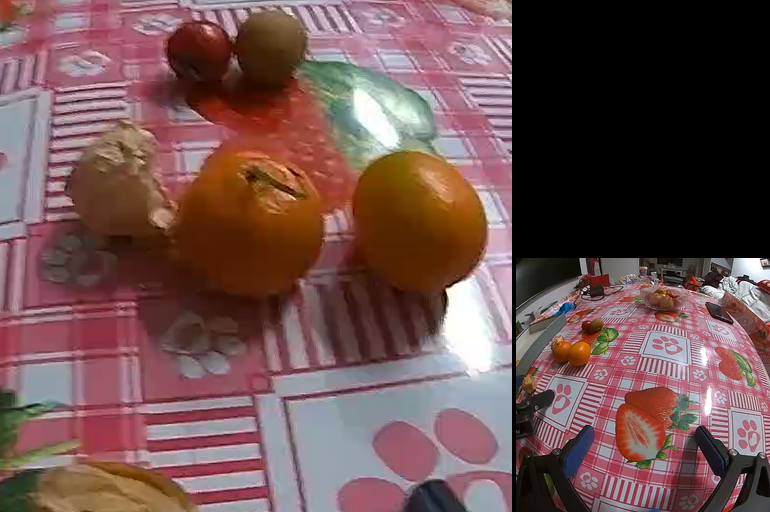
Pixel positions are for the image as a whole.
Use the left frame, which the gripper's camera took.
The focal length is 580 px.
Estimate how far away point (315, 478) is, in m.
0.119
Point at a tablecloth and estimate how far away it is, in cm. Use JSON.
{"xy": [429, 348], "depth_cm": 13.3}
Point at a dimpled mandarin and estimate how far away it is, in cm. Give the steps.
Pixel: (252, 220)
Opposite edges: (183, 192), (317, 259)
Apparent size = √((317 - 183)² + (259 - 192)²) = 150 px
Actual size ≈ 3.4 cm
Distance from the camera = focal length × actual size / apparent size = 580 × 3.4 / 150 = 13.1 cm
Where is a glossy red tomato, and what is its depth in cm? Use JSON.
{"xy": [198, 51], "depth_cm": 17.5}
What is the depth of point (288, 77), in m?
0.181
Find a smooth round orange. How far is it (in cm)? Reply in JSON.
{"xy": [420, 220], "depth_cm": 12.0}
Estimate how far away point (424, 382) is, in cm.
12.9
